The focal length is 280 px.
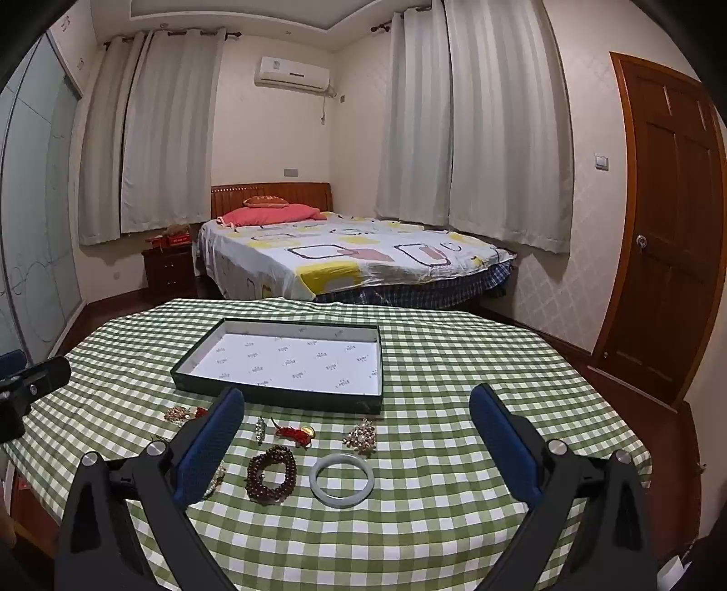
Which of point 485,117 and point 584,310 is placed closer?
point 584,310

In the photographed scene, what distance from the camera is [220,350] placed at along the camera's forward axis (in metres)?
0.49

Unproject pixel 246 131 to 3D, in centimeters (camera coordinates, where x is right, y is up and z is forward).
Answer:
(-109.7, 184.7, 225.1)

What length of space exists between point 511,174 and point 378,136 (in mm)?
1445

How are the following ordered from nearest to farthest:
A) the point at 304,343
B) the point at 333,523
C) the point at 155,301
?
1. the point at 333,523
2. the point at 304,343
3. the point at 155,301

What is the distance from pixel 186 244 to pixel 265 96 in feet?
5.88

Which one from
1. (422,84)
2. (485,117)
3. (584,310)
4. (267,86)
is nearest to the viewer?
(584,310)

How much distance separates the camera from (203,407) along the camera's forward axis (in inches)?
13.74

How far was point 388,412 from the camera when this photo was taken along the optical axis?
36.9 cm

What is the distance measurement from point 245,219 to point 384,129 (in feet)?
4.63

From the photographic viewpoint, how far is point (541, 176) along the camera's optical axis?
3.966 ft

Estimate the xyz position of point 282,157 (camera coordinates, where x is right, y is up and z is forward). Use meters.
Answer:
(-0.766, 1.671, 2.604)

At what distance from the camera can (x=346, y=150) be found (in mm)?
2678

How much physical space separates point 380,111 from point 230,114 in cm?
150.0

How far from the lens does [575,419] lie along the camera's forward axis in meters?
0.32

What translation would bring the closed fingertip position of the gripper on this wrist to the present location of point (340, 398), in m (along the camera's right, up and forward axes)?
(-0.019, -0.076, 0.224)

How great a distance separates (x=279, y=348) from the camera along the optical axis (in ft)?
1.69

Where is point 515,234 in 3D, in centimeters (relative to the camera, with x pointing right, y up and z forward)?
(100.5, 48.2, 147.0)

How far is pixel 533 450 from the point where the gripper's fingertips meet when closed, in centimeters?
8.4

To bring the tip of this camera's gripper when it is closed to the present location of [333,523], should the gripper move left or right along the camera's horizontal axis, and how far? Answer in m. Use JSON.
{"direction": "left", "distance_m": 0.020}

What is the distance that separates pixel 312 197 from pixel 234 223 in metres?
1.13

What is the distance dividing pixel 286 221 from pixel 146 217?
1322 millimetres

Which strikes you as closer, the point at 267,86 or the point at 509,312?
the point at 509,312

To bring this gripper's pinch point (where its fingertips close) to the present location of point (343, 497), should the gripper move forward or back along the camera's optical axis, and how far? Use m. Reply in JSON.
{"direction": "forward", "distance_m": 0.111}

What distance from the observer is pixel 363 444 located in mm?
301

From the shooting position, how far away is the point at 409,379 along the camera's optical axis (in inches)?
17.35

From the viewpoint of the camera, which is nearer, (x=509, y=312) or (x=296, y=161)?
(x=509, y=312)
